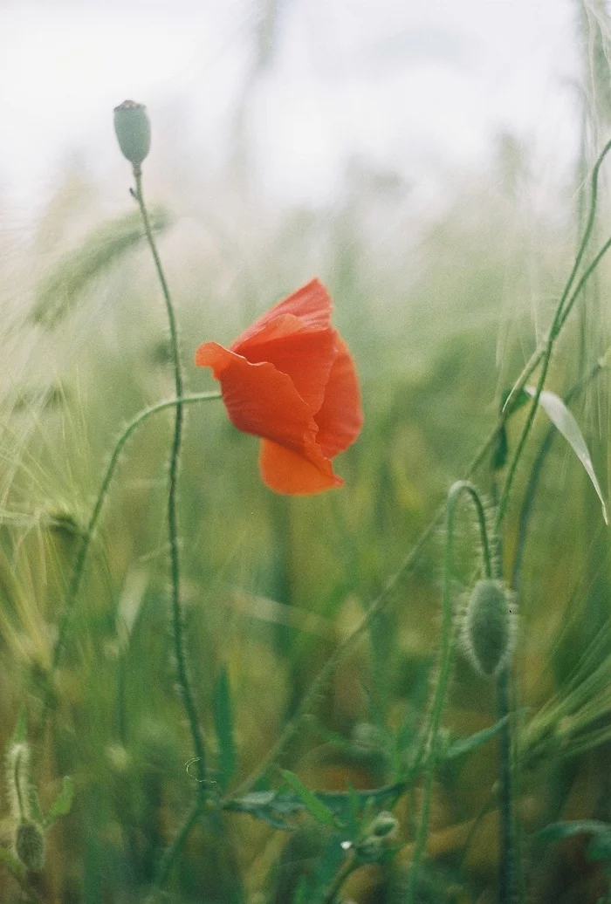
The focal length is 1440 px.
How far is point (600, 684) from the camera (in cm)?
34.1
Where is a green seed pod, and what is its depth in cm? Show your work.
Position in the image: (488, 627)
Edges: (486, 677), (490, 579)
Apparent span = sqrt((490 - 486)^2 + (677 - 579)^2) = 98 px
Actual span ≈ 2.1 cm
Distance = focal length * actual span / apparent span = 1440 * 2.1 / 98 = 30.9 cm
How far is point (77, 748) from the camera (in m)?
0.362
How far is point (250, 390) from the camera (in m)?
0.324
